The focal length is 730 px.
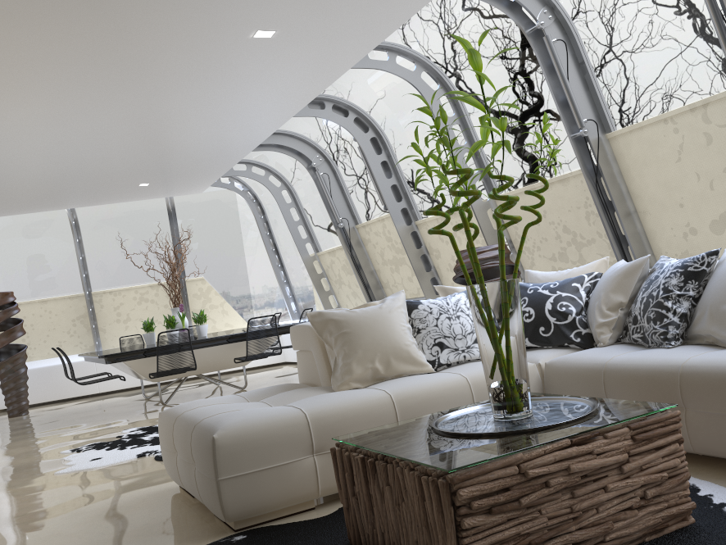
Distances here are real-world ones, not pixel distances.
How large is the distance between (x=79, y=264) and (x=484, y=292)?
410 inches

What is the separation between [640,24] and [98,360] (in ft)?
22.2

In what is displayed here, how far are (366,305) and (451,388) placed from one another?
0.80 m

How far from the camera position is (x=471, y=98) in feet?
9.31

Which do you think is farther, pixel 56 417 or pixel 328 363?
pixel 56 417

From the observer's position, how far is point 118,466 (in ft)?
17.5

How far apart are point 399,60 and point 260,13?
99.2 inches

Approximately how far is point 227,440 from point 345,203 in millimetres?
6785

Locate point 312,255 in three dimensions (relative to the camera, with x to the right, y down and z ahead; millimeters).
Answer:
(-789, -269, 11384)

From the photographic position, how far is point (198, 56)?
5400 mm

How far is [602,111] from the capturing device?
222 inches

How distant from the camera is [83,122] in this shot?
6.59 meters

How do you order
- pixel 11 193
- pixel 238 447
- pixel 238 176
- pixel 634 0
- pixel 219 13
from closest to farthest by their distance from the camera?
pixel 238 447
pixel 219 13
pixel 634 0
pixel 11 193
pixel 238 176

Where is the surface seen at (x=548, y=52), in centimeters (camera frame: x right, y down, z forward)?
(140, -167, 550)

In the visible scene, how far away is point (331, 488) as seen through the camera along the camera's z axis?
3414 mm

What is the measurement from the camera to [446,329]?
165 inches

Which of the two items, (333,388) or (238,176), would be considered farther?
(238,176)

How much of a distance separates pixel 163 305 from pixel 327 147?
4.75 meters

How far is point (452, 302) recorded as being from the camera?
4346mm

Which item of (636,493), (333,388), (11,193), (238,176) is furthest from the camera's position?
(238,176)

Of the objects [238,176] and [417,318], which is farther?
[238,176]

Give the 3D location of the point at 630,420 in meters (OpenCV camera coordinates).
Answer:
(0.91, 0.50, 2.46)

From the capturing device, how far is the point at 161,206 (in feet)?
39.8
